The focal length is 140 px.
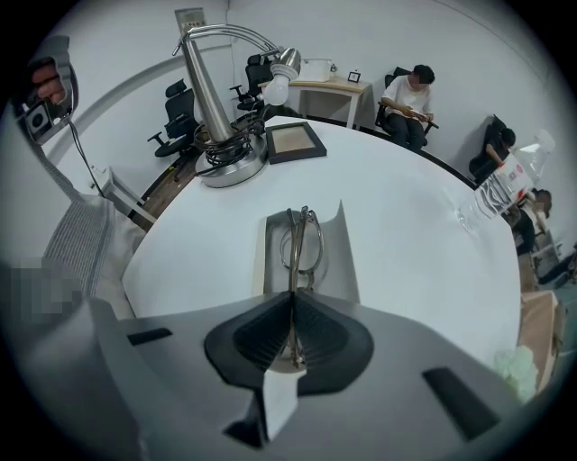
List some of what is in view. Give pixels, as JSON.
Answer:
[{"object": "folded glasses", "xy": [302, 242]}]

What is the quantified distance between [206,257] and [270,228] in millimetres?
102

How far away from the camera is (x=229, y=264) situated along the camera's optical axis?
0.546 feet

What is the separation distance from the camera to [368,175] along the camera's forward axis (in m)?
0.22

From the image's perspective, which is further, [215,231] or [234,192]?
[234,192]

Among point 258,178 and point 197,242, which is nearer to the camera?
point 197,242

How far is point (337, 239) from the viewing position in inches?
6.73

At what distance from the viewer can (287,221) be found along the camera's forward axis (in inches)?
7.03

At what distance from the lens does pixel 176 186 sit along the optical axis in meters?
1.67

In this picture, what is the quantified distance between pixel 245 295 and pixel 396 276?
18.6 centimetres

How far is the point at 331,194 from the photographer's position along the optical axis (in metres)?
0.21

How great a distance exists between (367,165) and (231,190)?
0.27m

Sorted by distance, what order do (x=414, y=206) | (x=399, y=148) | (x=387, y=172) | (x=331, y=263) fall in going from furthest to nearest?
1. (x=399, y=148)
2. (x=387, y=172)
3. (x=414, y=206)
4. (x=331, y=263)

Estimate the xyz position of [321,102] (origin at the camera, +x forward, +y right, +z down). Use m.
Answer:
(1.760, 0.507, -2.067)

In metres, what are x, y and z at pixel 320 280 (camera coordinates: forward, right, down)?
(0.150, 0.034, 0.063)

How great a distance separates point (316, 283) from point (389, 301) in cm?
9.2

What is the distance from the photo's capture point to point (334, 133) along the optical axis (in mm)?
297

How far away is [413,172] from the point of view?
0.734 feet
